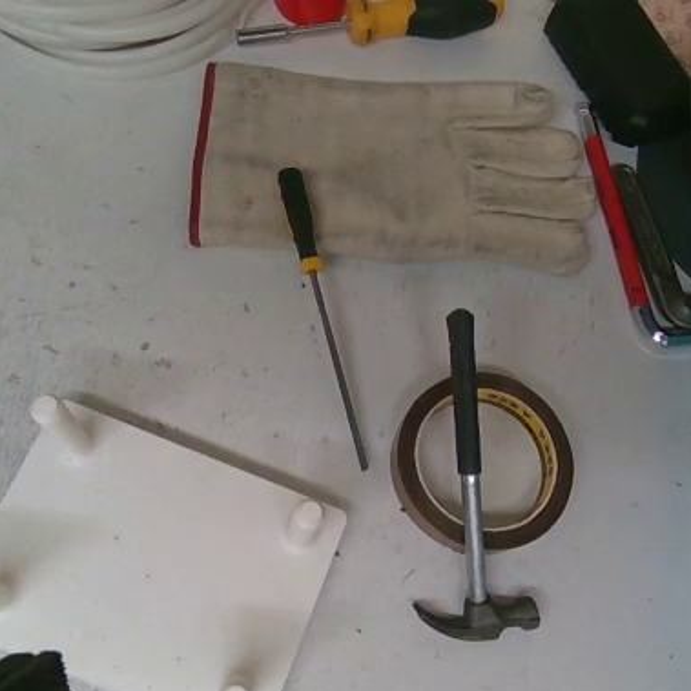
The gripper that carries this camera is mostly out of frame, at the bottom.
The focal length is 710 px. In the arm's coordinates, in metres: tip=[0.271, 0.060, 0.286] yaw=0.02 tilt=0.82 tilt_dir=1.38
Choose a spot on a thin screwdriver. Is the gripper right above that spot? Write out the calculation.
Thin screwdriver: pixel (292, 186)
Spot straight below the gripper: (269, 678)
Offset right in the picture: about 0.000 m
Offset up in the picture: about 0.263 m
Picture right, in the arm's axes = (cos(yaw), sin(yaw)) = (cos(0.02), sin(0.02)) = (1.000, 0.020)
Picture up, in the arm's axes = (-sin(yaw), cos(yaw)) = (-0.020, 1.000)
Move = offset right * picture right + offset up * picture up = 0.000 * (1.000, 0.020) + 0.263 * (-0.020, 1.000) = (-0.005, 0.263) m
Target = tip + move = (0.271, 0.060) + (-0.005, 0.263) = (0.266, 0.323) m
Length of the move = sqrt((-0.005)^2 + 0.263^2) = 0.263 m
Lined up (within 0.02 m)? 0.263 >= 0.02, so no
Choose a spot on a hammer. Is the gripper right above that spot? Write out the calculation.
Hammer: pixel (487, 618)
Spot straight below the gripper: (269, 678)
Offset right in the picture: about 0.111 m
Offset up in the picture: about 0.029 m
Picture right, in the arm's axes = (cos(yaw), sin(yaw)) = (cos(0.02), sin(0.02)) = (1.000, 0.020)
Picture up, in the arm's axes = (-sin(yaw), cos(yaw)) = (-0.020, 1.000)
Move = offset right * picture right + offset up * picture up = 0.111 * (1.000, 0.020) + 0.029 * (-0.020, 1.000) = (0.110, 0.031) m
Target = tip + move = (0.271, 0.060) + (0.110, 0.031) = (0.381, 0.091) m
Length of the move = sqrt(0.110^2 + 0.031^2) = 0.114 m
Lined up (within 0.02 m)? 0.114 >= 0.02, so no
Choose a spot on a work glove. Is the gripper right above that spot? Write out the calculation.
Work glove: pixel (422, 172)
Spot straight below the gripper: (269, 678)
Offset right in the picture: about 0.079 m
Offset up in the picture: about 0.289 m
Picture right, in the arm's axes = (cos(yaw), sin(yaw)) = (cos(0.02), sin(0.02)) = (1.000, 0.020)
Picture up, in the arm's axes = (-sin(yaw), cos(yaw)) = (-0.020, 1.000)
Move = offset right * picture right + offset up * picture up = 0.079 * (1.000, 0.020) + 0.289 * (-0.020, 1.000) = (0.073, 0.291) m
Target = tip + move = (0.271, 0.060) + (0.073, 0.291) = (0.344, 0.351) m
Length of the move = sqrt(0.073^2 + 0.291^2) = 0.300 m
Lined up (within 0.02 m)? 0.300 >= 0.02, so no
